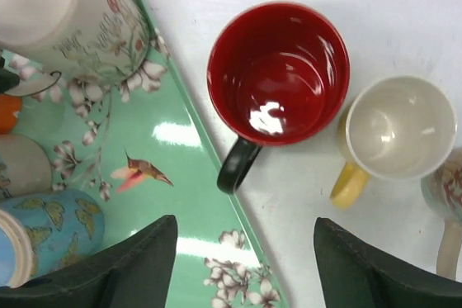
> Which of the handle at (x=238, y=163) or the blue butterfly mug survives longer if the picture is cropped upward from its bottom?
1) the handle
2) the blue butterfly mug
1
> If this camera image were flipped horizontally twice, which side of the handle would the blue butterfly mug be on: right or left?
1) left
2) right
1
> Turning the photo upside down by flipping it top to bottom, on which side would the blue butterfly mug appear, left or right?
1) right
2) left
2
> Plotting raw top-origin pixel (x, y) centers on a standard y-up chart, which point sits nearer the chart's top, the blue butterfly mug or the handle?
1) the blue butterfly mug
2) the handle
1
